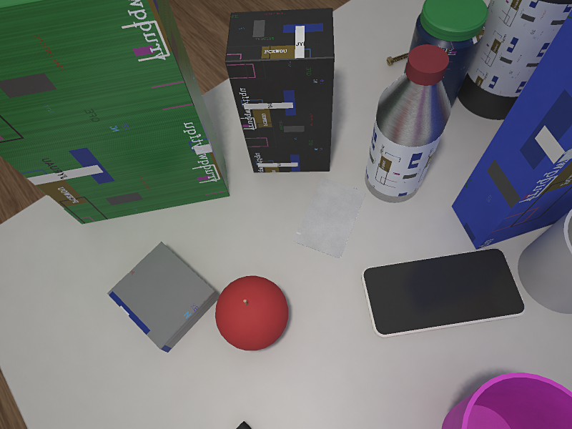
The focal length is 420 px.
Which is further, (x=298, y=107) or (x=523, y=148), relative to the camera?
(x=298, y=107)

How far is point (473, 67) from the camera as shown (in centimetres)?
47.0

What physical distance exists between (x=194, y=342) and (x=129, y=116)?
0.721ft

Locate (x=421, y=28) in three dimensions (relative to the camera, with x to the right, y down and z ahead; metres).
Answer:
(0.137, -0.188, 0.424)

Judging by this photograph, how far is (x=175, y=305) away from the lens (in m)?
0.40

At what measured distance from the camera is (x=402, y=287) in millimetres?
410

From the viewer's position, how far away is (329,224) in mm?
455

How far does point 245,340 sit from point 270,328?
0.02 meters

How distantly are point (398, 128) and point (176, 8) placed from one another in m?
1.59

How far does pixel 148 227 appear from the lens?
47.0 centimetres

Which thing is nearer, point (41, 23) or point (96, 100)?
point (41, 23)

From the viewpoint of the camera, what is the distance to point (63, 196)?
422 millimetres

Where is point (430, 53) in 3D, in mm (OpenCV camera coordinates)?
(111, -124, 320)

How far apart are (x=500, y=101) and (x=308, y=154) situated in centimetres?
22.9

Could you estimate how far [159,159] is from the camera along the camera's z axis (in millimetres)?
397

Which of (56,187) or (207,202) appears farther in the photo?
(207,202)

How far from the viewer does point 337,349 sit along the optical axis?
1.302 ft
